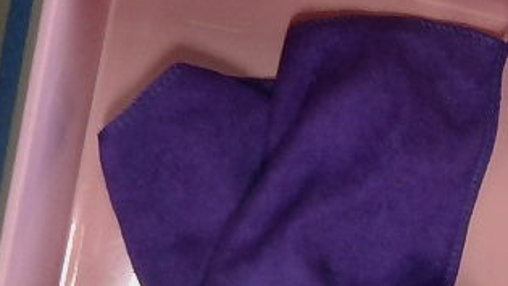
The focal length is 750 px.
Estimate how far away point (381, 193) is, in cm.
36.8
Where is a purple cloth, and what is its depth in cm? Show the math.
Pixel: (294, 209)
Endpoints: (122, 234), (463, 236)
Size in the image = √((463 − 122)² + (236 − 234)²) = 341 px
True size ≈ 17.3 cm
Distance = focal length × true size / size in the image = 750 × 17.3 / 341 = 38.0 cm
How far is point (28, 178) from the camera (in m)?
0.266
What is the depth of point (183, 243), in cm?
36.2
